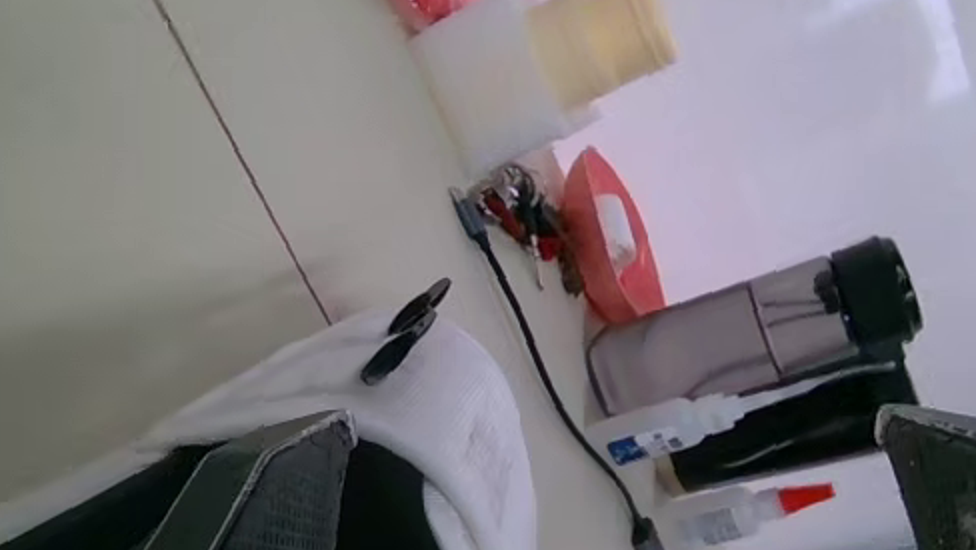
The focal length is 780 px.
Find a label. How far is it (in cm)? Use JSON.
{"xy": [655, 443], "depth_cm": 50.1}
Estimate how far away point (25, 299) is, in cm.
15.4
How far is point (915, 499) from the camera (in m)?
0.092
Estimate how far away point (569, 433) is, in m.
0.476
